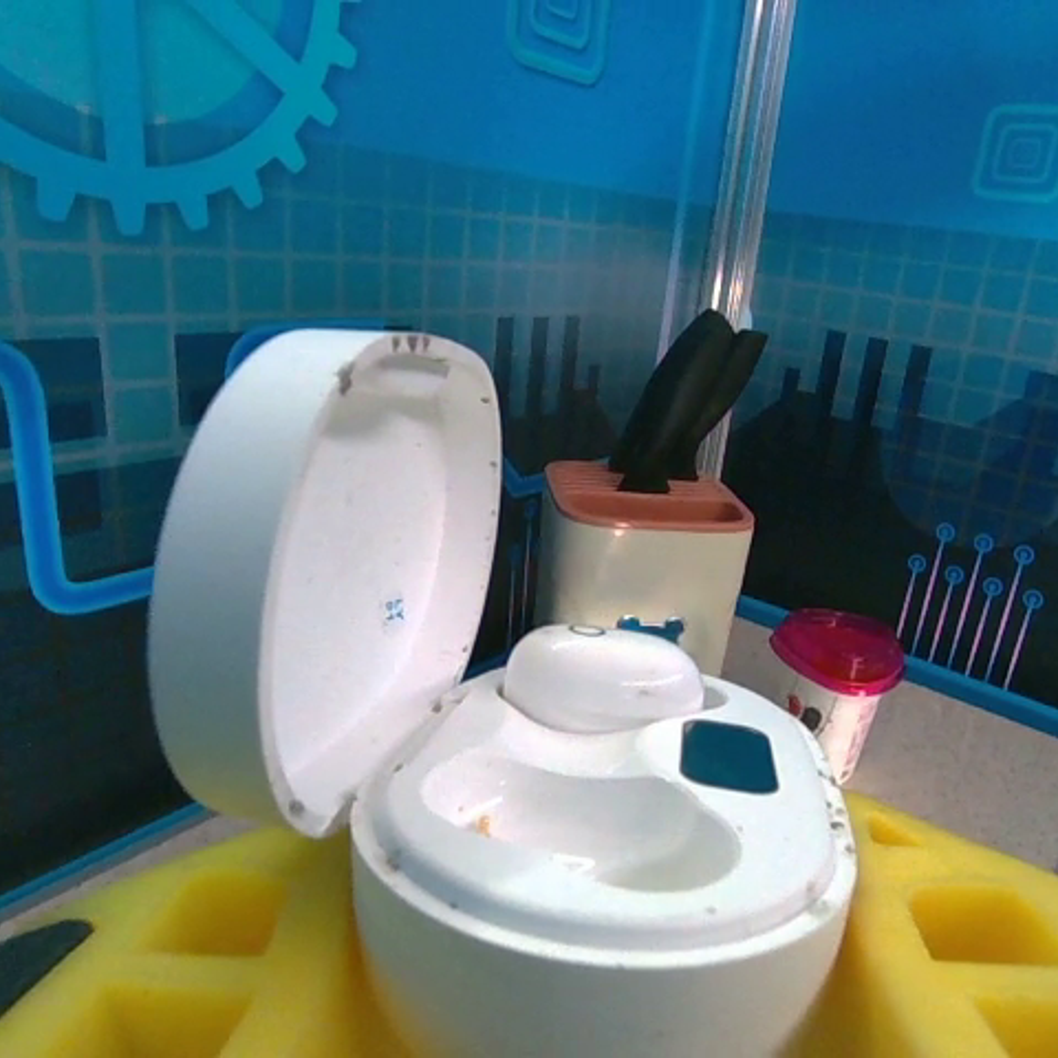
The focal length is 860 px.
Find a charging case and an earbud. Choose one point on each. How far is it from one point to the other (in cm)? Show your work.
Charging case: pixel (602, 847), depth ≈ 6.6 cm
Earbud: pixel (583, 682), depth ≈ 8.4 cm
Offset across the image ≈ 1.0 cm
Depth offset = 8.4 - 6.6 = 1.8 cm
Distance = sqrt(offset across the image^2 + depth offset^2) = sqrt(1.0^2 + 1.8^2) = 2.1 cm
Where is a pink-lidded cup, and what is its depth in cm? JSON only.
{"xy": [843, 660], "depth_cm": 59.6}
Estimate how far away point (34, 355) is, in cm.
41.8
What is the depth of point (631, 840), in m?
0.066
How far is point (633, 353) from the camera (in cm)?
84.0
